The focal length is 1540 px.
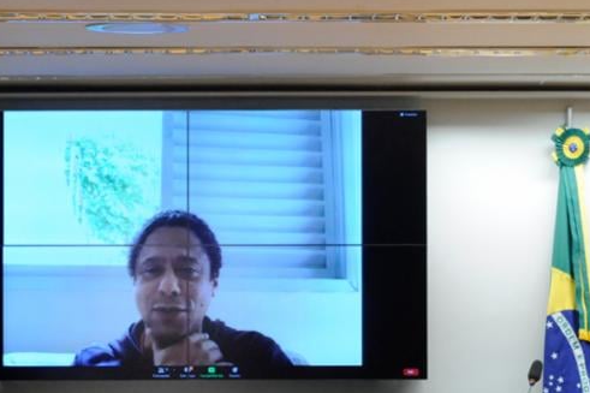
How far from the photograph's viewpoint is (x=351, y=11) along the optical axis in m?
6.09

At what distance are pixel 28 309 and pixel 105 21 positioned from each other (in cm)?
251

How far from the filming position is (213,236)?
8.39m

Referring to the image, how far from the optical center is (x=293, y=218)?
8418 millimetres

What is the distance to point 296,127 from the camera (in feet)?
27.5

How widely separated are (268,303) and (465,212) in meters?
1.27

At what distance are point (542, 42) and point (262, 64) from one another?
1.44 meters

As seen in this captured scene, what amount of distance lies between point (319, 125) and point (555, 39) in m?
1.86

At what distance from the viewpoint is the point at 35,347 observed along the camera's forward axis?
831cm

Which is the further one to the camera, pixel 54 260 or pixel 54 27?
pixel 54 260

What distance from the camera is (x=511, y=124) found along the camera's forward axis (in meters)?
8.79

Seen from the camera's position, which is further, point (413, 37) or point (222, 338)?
point (222, 338)

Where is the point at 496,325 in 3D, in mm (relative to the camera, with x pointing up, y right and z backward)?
(-727, 1140, -8735)

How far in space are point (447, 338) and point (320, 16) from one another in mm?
3015

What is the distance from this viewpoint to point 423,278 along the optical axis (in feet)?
27.5

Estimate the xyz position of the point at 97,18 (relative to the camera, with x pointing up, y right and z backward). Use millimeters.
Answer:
(722, -800, -6239)

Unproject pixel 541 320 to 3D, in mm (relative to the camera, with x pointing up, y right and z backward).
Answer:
(-702, 1395, -8768)

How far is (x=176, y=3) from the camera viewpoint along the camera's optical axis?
5.88 meters

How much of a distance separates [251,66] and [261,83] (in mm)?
640

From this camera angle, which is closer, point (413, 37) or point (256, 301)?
point (413, 37)

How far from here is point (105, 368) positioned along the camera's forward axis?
8300 mm
